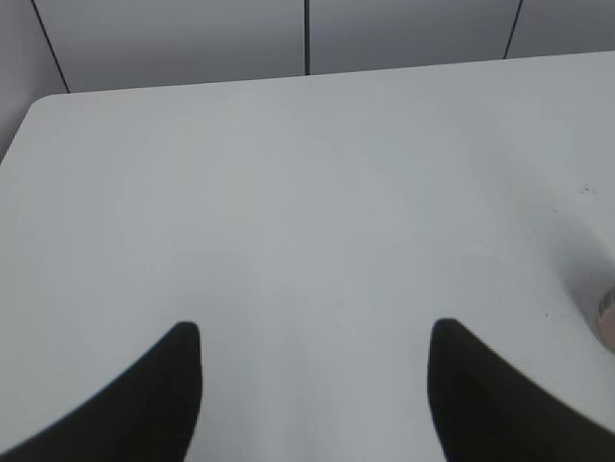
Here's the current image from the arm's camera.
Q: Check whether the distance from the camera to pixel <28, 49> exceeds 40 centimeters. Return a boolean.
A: True
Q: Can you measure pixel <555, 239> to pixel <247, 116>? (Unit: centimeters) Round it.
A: Best guess: 37 centimeters.
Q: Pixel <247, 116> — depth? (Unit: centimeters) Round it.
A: Roughly 61 centimeters from the viewpoint.
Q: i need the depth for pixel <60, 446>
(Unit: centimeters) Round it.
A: About 7 centimeters.
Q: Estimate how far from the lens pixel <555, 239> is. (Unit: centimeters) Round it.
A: 47 centimeters from the camera.
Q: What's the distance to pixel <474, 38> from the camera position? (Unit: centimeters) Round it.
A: Approximately 74 centimeters.
